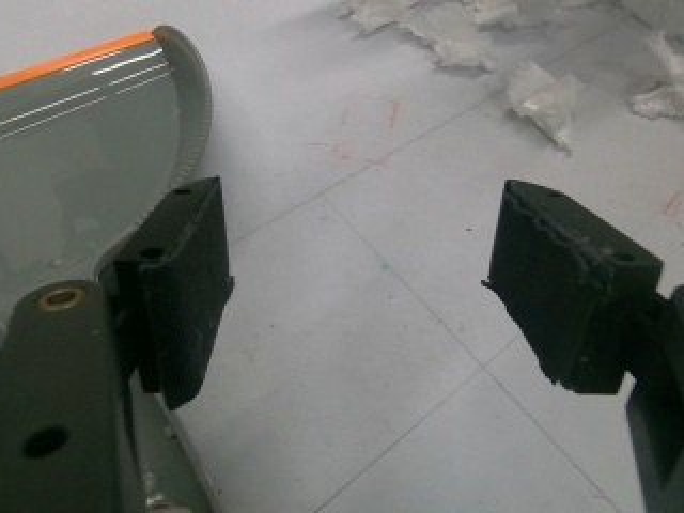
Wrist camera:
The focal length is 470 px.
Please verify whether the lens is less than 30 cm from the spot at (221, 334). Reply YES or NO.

YES

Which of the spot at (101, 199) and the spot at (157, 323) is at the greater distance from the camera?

The spot at (101, 199).

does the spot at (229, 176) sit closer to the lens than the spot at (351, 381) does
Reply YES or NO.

NO

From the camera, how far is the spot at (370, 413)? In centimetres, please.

It's roughly 15.0 cm from the lens.

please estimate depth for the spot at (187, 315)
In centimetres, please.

Around 8.0 cm.

